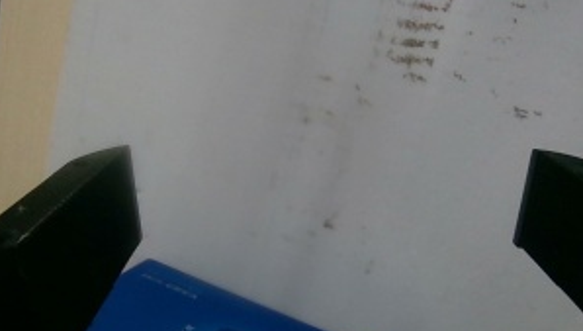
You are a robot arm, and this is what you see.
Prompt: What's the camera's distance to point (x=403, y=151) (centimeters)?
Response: The distance between the lens and point (x=403, y=151) is 28.5 cm.

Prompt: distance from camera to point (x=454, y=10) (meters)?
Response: Point (x=454, y=10) appears at a camera distance of 0.265 m.

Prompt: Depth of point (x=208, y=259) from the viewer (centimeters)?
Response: The camera sees point (x=208, y=259) at a depth of 33.2 cm.

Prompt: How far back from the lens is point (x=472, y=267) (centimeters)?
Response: In this image, the depth of point (x=472, y=267) is roughly 28.5 cm.

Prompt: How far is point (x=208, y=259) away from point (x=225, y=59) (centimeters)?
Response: The real-world distance between point (x=208, y=259) and point (x=225, y=59) is approximately 15.4 cm.

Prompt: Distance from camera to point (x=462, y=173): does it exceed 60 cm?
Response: No.

